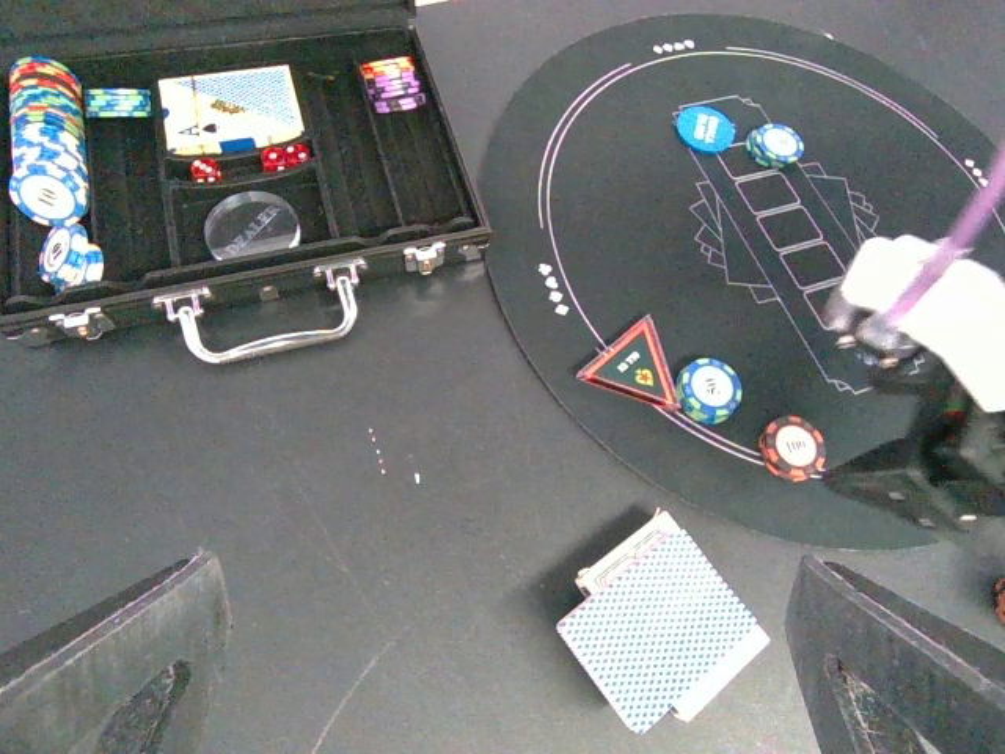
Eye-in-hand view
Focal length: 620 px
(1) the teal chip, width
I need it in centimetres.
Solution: Somewhere near 4.2 cm.
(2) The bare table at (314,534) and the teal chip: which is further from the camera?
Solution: The teal chip is deeper.
